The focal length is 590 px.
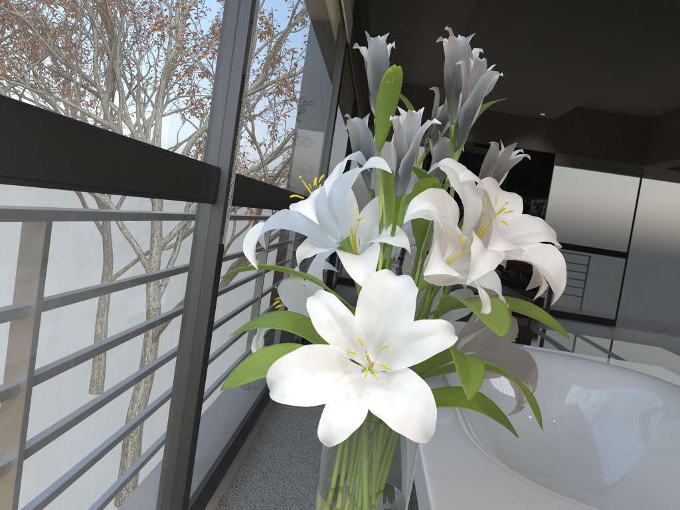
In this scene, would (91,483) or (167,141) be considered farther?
(167,141)

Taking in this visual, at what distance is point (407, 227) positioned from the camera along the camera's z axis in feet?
3.20

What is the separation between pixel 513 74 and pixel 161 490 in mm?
3319

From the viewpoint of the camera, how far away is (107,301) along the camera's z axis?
1358 centimetres

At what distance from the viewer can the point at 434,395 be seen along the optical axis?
805mm

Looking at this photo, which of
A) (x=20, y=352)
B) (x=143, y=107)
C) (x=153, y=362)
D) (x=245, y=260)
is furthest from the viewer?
(x=143, y=107)

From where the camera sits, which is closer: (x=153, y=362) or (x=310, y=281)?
(x=310, y=281)

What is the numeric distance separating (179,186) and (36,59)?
38.7 feet

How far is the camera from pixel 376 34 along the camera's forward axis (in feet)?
13.3

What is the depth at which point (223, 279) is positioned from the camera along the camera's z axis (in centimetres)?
761

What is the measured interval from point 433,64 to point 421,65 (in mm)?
82

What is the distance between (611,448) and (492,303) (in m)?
2.21

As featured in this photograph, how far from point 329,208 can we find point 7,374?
314cm

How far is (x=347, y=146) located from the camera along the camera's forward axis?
411 cm

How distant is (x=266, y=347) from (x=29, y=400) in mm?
2935

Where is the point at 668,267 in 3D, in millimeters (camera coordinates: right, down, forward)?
(2242, 124, 4020)

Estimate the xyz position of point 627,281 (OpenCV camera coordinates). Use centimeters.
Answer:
(197, 23, 404)

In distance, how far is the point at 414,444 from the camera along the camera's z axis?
82 centimetres

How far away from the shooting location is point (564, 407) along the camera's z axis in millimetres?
2710

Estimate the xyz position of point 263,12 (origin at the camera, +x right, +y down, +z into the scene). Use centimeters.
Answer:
(-145, -445, 1111)

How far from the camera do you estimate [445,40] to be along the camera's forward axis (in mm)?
792

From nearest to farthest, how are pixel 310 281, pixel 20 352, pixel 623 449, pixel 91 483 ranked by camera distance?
pixel 310 281 < pixel 91 483 < pixel 623 449 < pixel 20 352

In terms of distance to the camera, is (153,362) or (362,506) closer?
(362,506)
